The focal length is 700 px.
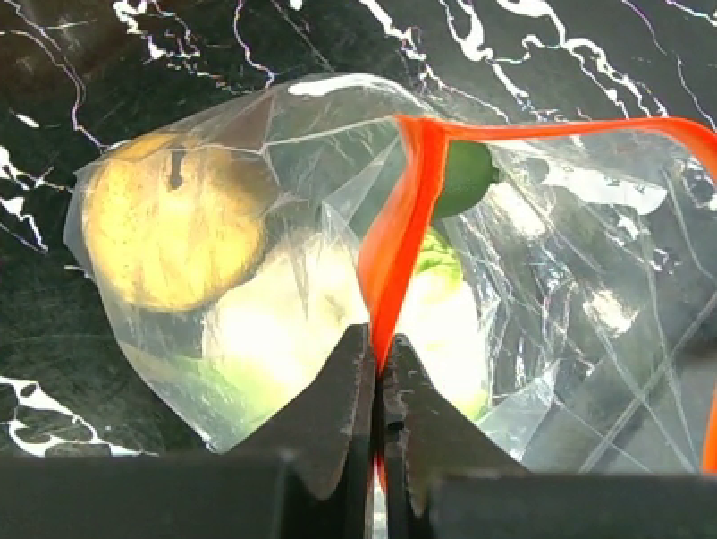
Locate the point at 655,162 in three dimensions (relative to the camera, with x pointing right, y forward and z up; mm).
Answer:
(185, 423, 67)

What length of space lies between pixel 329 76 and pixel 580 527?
34.7cm

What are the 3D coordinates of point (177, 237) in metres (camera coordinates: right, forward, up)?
(-0.070, 0.274, 0.013)

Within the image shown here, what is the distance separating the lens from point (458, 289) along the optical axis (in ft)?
0.957

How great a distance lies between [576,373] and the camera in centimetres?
39.3

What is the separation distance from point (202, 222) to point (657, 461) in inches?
11.74

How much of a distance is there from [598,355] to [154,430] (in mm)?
245

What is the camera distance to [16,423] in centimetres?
30.9

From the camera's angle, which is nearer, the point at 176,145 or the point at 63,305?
the point at 176,145

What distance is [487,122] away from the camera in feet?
1.261

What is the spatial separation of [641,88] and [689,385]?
0.183m

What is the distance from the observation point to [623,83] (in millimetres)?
412

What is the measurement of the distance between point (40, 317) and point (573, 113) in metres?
0.301

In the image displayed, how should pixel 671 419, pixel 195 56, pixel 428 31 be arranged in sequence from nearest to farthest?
1. pixel 195 56
2. pixel 428 31
3. pixel 671 419

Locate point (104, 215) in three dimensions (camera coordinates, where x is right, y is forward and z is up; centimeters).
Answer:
(-9.8, 27.5, 2.1)

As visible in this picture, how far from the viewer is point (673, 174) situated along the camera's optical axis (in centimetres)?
42.4

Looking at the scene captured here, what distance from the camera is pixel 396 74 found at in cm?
37.2

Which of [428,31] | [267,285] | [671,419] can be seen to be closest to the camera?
[267,285]

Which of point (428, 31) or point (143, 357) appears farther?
point (428, 31)

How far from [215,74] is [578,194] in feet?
0.701

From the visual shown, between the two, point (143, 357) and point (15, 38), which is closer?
point (143, 357)

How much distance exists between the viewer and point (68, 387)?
316 mm

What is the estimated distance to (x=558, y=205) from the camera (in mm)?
394
